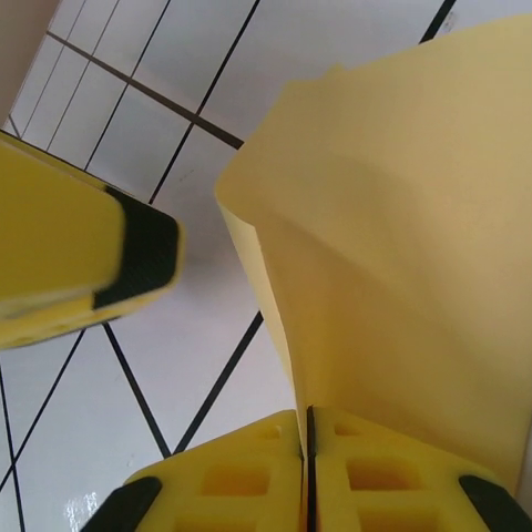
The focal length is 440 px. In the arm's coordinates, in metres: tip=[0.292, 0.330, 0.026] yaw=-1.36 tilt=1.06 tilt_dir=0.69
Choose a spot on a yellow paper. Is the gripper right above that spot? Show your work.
Yellow paper: at (397, 200)
Where the gripper would land: (348, 435)
Gap right in the image ~ 0.022 m
Gap up in the image ~ 0.054 m
Image right, in the arm's axes = (cos(yaw), sin(yaw)) = (cos(-1.36), sin(-1.36)) = (0.209, -0.978)
Image up, in the arm's axes = (-sin(yaw), cos(yaw)) = (0.978, 0.209)
Move = gap right * image right + gap up * image up = 0.022 * (0.209, -0.978) + 0.054 * (0.978, 0.209) = (0.057, -0.010) m
New position = tip + move = (0.292, 0.330) + (0.057, -0.010) = (0.349, 0.320) m
Length of the move = sqrt(0.057**2 + (-0.010)**2) = 0.058 m
Lined up (within 0.02 m)? 0.058 >= 0.02, so no
